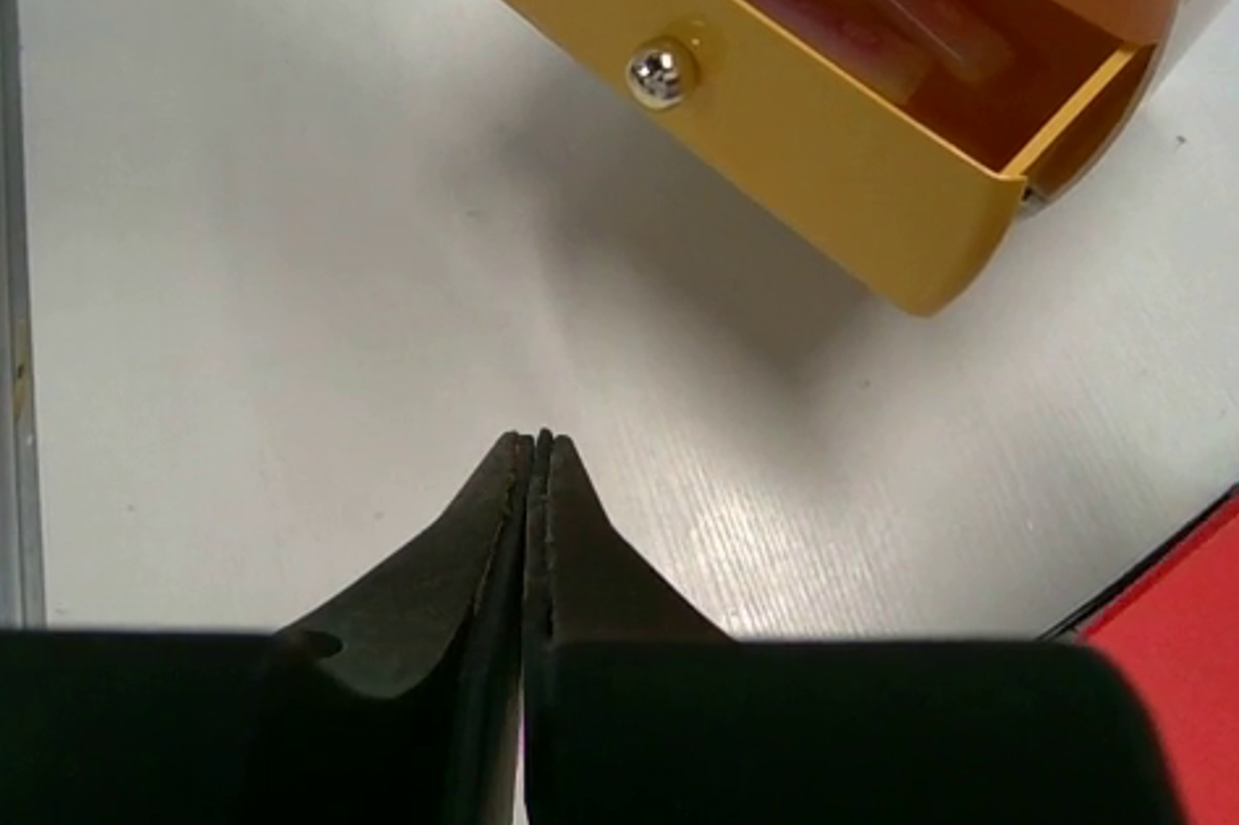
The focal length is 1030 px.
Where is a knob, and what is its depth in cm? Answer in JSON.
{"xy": [664, 72], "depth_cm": 32.4}
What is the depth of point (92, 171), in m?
0.488
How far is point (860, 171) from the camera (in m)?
0.303
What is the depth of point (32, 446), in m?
0.429
